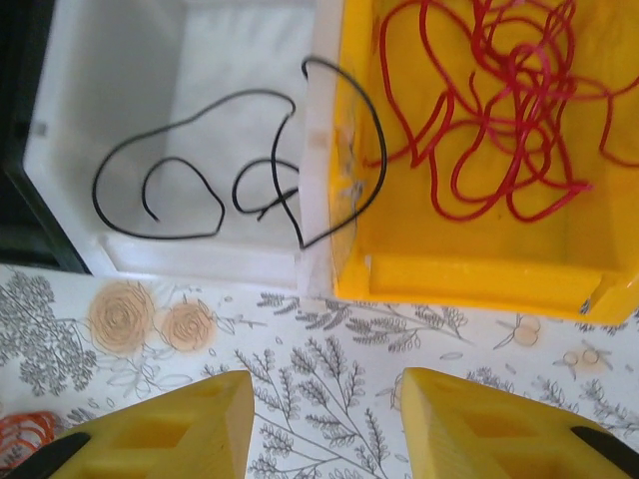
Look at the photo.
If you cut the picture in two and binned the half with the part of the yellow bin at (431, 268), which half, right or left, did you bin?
right
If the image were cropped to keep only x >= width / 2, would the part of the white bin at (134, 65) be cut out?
yes
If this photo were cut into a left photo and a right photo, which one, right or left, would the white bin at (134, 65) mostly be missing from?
right
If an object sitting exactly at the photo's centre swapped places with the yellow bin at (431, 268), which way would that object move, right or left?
right
